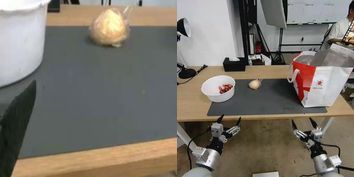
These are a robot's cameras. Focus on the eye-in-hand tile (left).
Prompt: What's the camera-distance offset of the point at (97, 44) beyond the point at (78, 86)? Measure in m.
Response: 0.145

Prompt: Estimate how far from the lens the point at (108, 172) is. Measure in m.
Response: 0.228

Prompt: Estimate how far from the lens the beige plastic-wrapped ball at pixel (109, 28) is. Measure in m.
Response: 0.457

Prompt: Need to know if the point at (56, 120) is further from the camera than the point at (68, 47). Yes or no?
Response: no

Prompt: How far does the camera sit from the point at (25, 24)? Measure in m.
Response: 0.310

